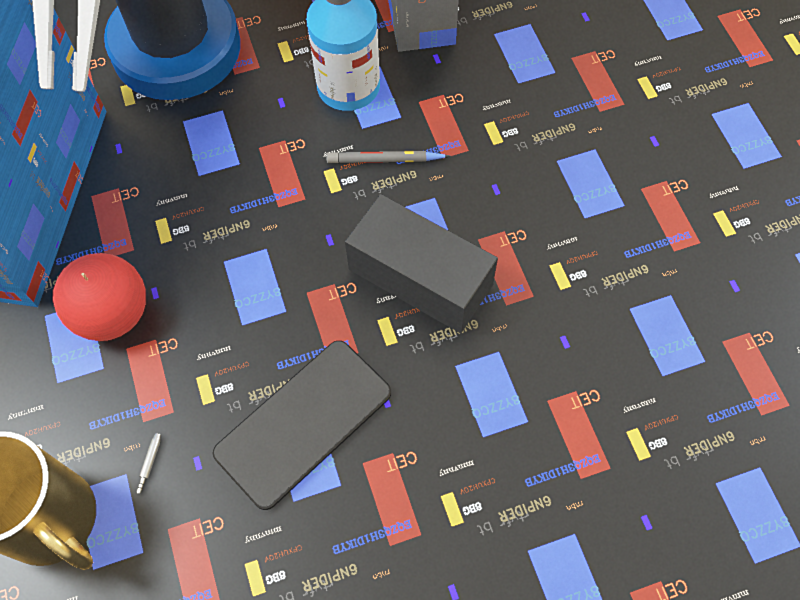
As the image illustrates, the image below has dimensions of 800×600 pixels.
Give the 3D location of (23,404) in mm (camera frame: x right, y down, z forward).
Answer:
(-337, 94, 802)

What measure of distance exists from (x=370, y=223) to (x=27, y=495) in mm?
377

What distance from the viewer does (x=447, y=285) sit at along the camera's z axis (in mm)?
781

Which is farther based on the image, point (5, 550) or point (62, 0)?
point (62, 0)

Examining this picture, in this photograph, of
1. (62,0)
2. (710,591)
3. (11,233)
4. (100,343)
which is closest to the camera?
(710,591)

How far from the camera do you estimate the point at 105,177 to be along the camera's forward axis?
0.901m

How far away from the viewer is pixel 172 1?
2.809 ft

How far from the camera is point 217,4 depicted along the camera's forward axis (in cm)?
94.8

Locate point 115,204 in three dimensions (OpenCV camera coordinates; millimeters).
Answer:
(-282, -95, 887)

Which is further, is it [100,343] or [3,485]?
[100,343]

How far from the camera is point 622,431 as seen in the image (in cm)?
78.4

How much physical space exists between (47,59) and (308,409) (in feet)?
1.219

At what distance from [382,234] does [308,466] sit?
214 mm

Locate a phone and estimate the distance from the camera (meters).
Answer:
[301,424], 0.782 meters

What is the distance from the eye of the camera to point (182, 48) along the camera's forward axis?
0.913 m

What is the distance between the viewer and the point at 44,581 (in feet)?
2.420

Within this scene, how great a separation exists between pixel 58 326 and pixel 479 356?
392 mm

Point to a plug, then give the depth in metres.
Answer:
(149, 460), 0.771 metres

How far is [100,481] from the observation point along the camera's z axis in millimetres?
772
